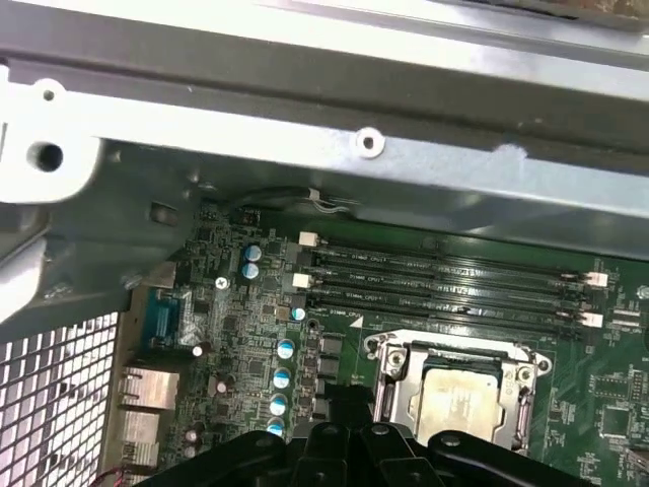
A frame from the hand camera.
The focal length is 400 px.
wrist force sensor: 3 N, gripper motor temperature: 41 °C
Query: So which is further, the vent grille located at <51, 397> or the cpu located at <453, 399>?
Result: cpu
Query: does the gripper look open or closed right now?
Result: the gripper looks closed, with its black fingers together.
Query: Distance, the vent grille located at <51, 397> to the port block located at <143, 390>? [m] A rough figure will do. Digits only.
Result: 0.05
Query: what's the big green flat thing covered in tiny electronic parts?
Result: a computer motherboard
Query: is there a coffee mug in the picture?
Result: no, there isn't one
Query: What depth would a depth sensor at the camera report for pixel <194, 74>? [m] A rough figure will do. Digits only.
Result: 0.06
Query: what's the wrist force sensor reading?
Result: 3 N
Query: what is distance of the small blue-topped capacitors located at <285, 378> to the camera
[m] A rough figure will do. Digits only.
Result: 0.20
